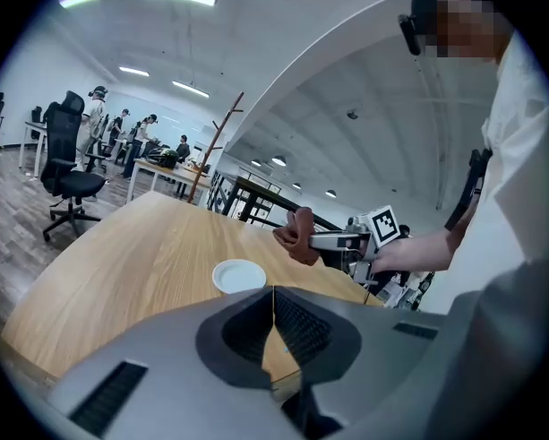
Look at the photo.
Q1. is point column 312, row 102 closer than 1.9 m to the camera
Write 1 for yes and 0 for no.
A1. 0

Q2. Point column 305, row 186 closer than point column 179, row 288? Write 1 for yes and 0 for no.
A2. 0

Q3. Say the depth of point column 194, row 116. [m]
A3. 3.47 m

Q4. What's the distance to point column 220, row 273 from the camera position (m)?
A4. 0.31 m

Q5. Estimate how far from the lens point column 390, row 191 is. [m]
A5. 4.16 m

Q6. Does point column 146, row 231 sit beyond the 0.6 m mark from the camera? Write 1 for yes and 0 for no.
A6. 0

